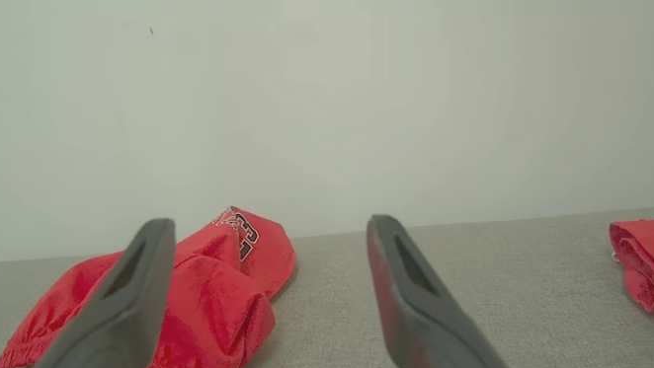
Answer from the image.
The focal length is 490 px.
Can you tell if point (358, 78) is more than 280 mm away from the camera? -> yes
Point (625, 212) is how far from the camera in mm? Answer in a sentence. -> The estimated depth of point (625, 212) from the camera is 465 mm.
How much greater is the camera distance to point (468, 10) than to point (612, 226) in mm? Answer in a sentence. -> In this image, point (468, 10) is behind point (612, 226) by roughly 197 mm.
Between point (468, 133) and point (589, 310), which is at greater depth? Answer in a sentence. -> Of point (468, 133) and point (589, 310), the one farther from the camera is point (468, 133).
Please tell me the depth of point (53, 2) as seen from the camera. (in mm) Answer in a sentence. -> From the viewpoint of this photo, point (53, 2) is 624 mm away.
